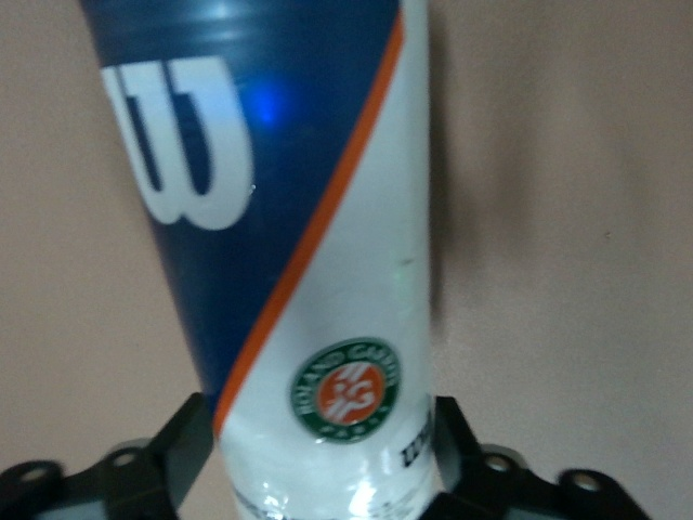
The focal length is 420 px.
planar fingertip move to the can: Left by 0 in, then up by 4 in
range to the can: 3 in
